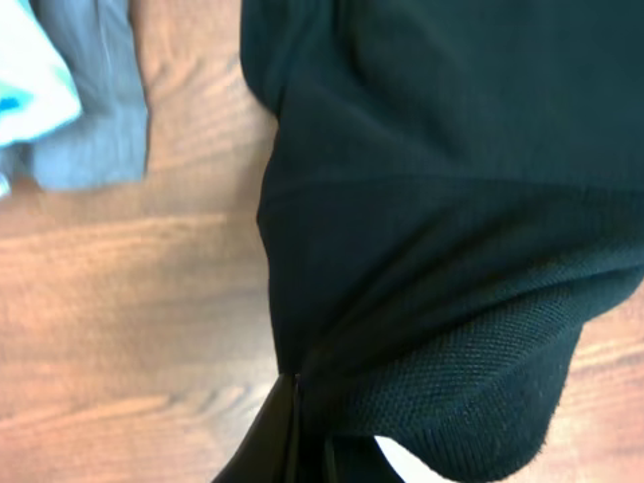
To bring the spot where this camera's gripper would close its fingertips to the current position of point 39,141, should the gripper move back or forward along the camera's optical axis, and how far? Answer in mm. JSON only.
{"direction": "forward", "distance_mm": 187}

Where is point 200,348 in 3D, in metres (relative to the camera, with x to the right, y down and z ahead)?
(-0.108, 0.095, 0.386)

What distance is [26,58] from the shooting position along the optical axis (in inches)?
8.16

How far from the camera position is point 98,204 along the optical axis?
0.362m

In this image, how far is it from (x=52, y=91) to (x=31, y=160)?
3.52 inches

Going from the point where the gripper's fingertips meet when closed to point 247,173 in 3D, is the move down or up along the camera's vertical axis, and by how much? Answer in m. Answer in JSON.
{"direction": "up", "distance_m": 0.090}

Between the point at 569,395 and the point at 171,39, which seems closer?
the point at 171,39

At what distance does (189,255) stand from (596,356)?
0.372 meters

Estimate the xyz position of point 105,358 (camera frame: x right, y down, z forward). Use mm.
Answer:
(-195, 106, 386)

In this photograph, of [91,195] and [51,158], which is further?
[91,195]

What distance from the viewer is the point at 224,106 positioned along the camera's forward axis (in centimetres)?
35.0

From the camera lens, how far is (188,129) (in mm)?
353

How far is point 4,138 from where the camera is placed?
236 mm

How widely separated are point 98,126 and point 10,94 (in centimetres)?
8.6

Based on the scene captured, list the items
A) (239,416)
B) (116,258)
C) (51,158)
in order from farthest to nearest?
1. (239,416)
2. (116,258)
3. (51,158)

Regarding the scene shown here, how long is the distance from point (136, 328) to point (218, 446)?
13.5 centimetres

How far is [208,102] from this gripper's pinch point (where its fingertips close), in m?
0.306

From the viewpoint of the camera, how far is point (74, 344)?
1.257 ft

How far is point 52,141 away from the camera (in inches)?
11.24

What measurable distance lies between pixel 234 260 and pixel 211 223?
0.037 m

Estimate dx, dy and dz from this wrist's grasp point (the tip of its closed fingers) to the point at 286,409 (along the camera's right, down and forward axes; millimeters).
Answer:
(-3, -5, -21)

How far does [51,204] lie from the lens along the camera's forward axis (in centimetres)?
36.1

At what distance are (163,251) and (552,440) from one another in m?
0.395

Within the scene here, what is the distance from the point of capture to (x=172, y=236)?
1.207 feet

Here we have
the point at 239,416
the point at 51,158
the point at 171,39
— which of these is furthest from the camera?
the point at 239,416

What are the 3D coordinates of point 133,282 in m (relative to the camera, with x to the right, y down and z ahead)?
(-0.164, 0.036, 0.374)
